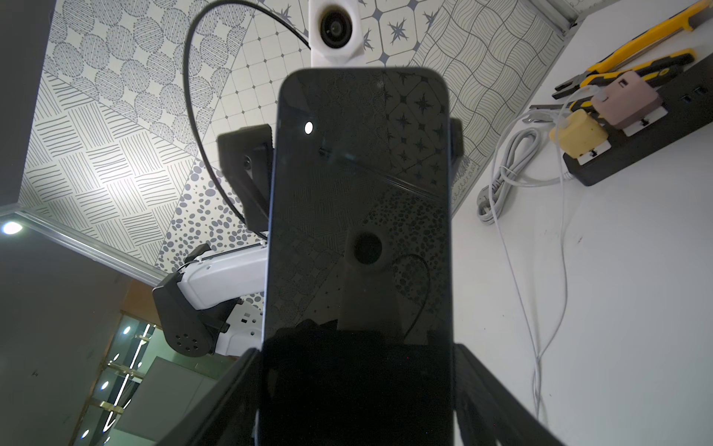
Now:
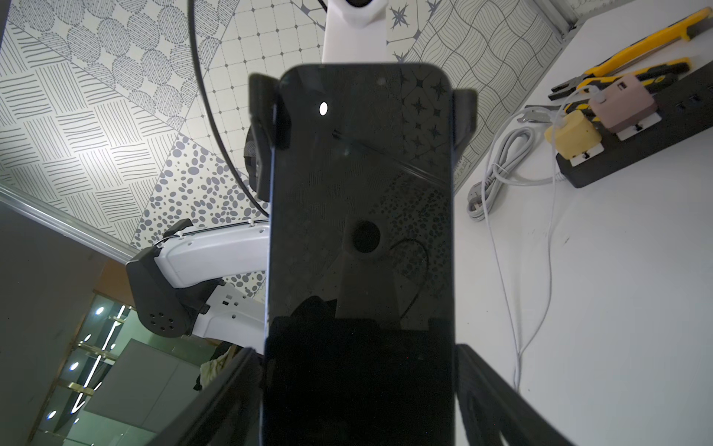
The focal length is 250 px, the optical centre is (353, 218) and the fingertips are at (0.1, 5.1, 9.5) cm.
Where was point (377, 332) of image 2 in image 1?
[381, 342]
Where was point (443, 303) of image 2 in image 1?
[439, 317]
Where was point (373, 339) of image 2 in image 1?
[375, 350]
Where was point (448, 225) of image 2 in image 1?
[441, 236]
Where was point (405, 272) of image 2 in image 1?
[398, 288]
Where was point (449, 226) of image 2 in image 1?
[443, 237]
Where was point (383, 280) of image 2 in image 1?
[384, 293]
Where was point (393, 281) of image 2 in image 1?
[394, 293]
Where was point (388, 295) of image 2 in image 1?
[390, 308]
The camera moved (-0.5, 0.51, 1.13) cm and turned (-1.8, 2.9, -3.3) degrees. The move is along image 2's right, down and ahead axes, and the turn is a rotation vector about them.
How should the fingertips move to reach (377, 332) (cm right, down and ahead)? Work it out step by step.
Match in image 1: (381, 342)
Lens distortion: small
Without the rotation = (381, 342) rotated by (1.8, -2.9, 3.3) degrees = (361, 333)
Shift in x = 361 - 377 = -16 px
Pixels from centre = 361 - 353 = 8 px
Depth = (focal length * move right - pixels from centre * move ahead) / shift = (250 * (-0.5) - 8 * 1.13) / (-16) = (-125 - 9.04) / (-16) = -134.04 / (-16) = 8.4 cm
Right of the camera ~ 0.8 cm
Down from the camera ~ 3.6 cm
Offset = (right, down, depth) - fingertips = (0.8, 3.6, 8.4) - (0.1, 5.1, 9.5) = (0.7, -1.5, -1.1) cm
Would the fingertips close on that exact spot? no
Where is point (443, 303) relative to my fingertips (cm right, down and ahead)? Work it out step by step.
Match in image 1: (439, 317)
Lens distortion: small
Without the rotation = (439, 317) rotated by (1.8, -2.9, 3.3) degrees = (419, 311)
Shift in x = 419 - 443 = -24 px
Pixels from centre = 419 - 353 = 66 px
Depth = (focal length * move right - pixels from centre * move ahead) / shift = (250 * (-0.5) - 66 * 1.13) / (-24) = (-125 - 74.58) / (-24) = -199.58 / (-24) = 8.3 cm
Right of the camera ~ 3.0 cm
Down from the camera ~ 2.6 cm
Offset = (right, down, depth) - fingertips = (3.0, 2.6, 8.3) - (0.1, 5.1, 9.5) = (2.9, -2.5, -1.2) cm
Would the fingertips close on that exact spot? no
